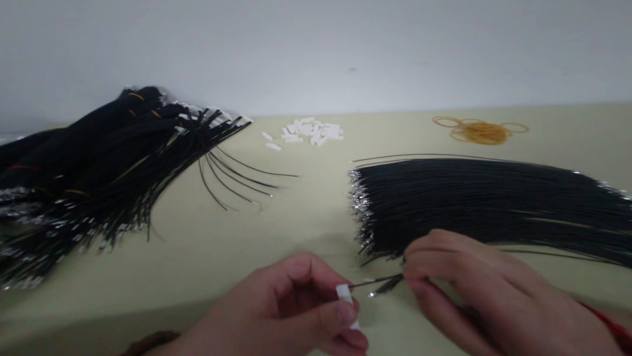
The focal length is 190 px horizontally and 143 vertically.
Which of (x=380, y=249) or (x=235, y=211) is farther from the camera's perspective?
(x=235, y=211)

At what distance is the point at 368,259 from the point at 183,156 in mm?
338

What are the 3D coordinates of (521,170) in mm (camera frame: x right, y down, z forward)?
(291, -15, 274)

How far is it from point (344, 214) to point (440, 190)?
13.0 cm

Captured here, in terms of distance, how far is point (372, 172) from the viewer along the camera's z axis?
27.6 centimetres

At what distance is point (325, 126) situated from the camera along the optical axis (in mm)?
374

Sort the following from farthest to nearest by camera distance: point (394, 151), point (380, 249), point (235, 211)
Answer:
point (394, 151) > point (235, 211) > point (380, 249)

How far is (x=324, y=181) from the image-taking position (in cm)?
27.0

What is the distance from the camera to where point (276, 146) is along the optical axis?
33.0 cm

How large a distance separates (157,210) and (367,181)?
0.278 meters

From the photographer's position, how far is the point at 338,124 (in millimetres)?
379

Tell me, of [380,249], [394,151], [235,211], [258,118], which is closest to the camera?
[380,249]

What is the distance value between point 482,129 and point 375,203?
0.976ft

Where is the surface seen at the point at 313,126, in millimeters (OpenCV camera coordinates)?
(-6, -142, 376)

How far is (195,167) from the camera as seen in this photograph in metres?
0.296

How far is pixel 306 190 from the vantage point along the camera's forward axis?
0.259 m

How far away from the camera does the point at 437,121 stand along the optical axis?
38.6 cm

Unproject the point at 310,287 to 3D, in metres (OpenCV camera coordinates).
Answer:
(-0.005, 0.117, 0.162)

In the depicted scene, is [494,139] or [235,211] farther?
[494,139]

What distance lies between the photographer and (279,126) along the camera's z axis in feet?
1.239

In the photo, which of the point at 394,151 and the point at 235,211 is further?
the point at 394,151

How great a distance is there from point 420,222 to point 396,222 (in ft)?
0.083

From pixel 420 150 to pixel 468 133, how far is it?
118 mm
